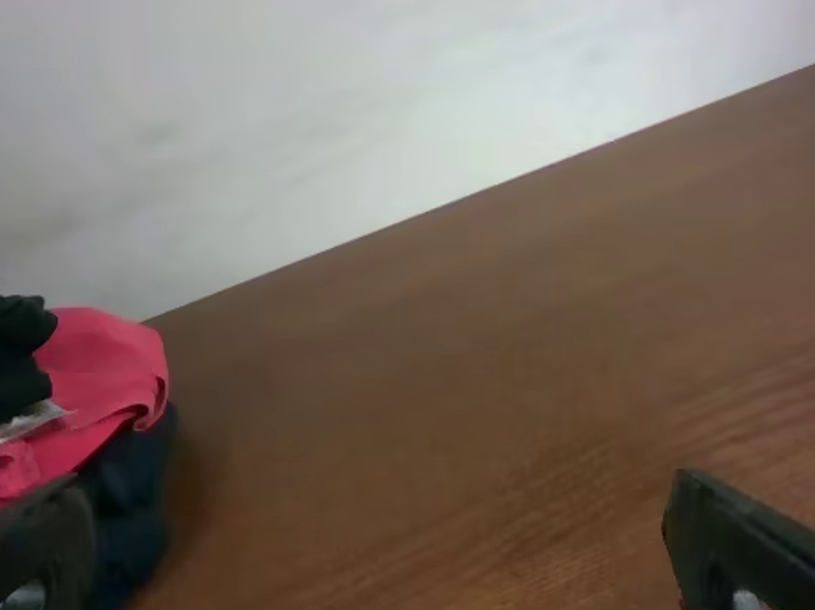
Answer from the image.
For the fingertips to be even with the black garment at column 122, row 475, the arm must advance 0.162 meters.
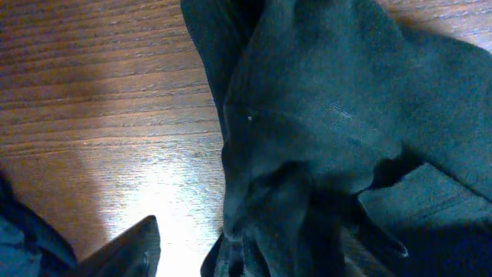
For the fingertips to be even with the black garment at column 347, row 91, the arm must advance 0.023 meters.
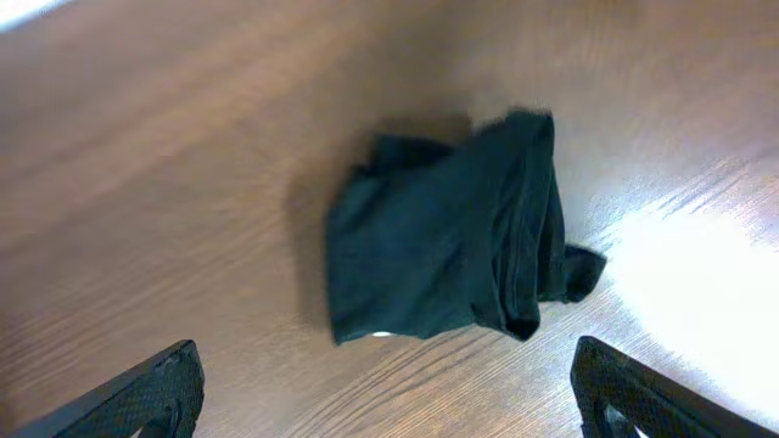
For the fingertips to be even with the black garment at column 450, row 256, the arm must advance 0.203 meters.
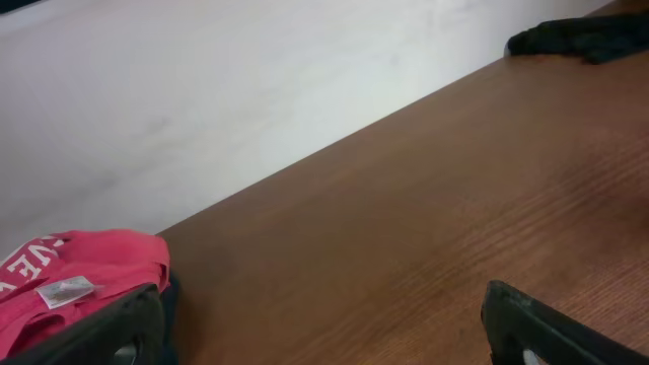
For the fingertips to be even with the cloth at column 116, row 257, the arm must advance 0.200 meters.
